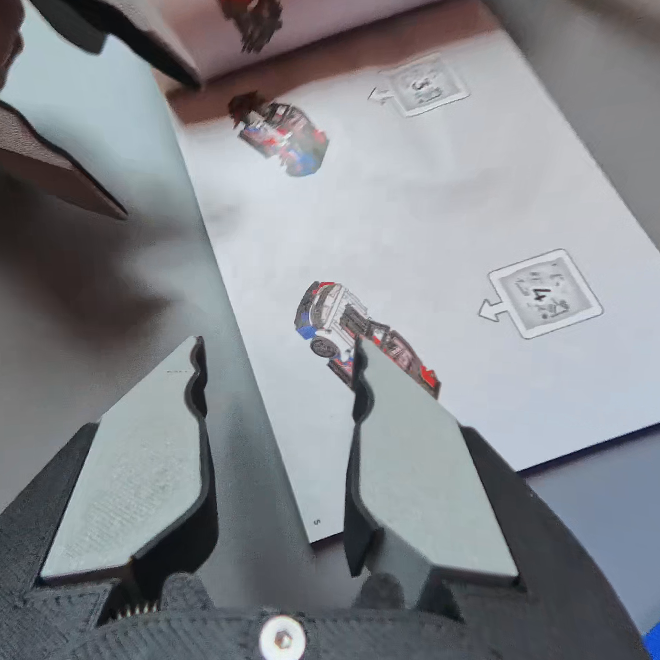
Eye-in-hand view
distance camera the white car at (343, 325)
Roughly 18 centimeters
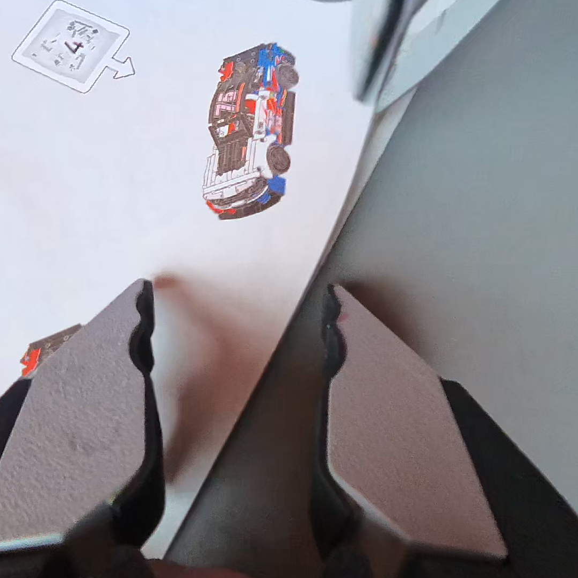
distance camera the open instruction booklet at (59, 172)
Roughly 17 centimeters
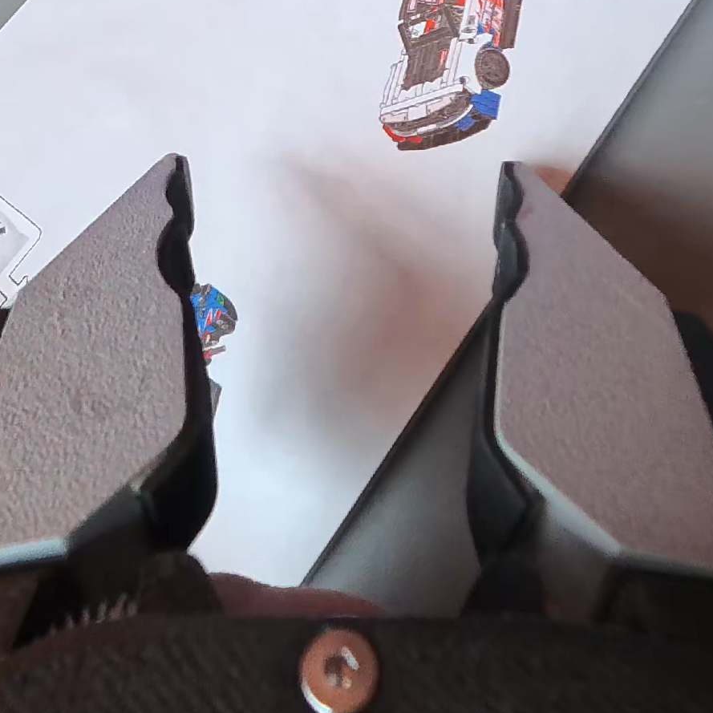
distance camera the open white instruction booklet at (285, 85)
Roughly 18 centimeters
